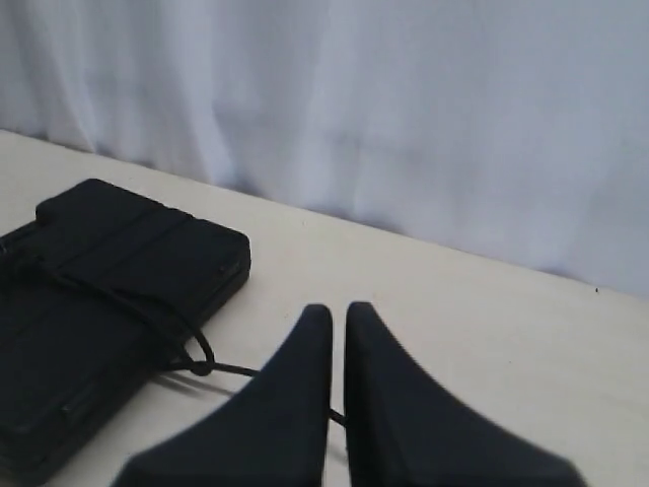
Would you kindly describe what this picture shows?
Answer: A black case with a black cord lies on a pale flat surface in front of a whitish curtain-like backdrop, with two dark gripper fingers visible at the bottom edge.
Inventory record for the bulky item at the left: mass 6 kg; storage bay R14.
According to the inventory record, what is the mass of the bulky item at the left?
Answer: 6 kg
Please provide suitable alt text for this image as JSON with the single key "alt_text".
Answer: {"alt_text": "Gripper view of a black case and cord on a pale surface before a light, draped backdrop"}
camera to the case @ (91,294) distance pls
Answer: 42.3 cm
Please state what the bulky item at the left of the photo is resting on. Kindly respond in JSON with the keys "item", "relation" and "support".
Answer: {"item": "black case", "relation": "on", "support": "pale flat surface"}
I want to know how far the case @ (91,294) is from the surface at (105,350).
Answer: 6.6 cm
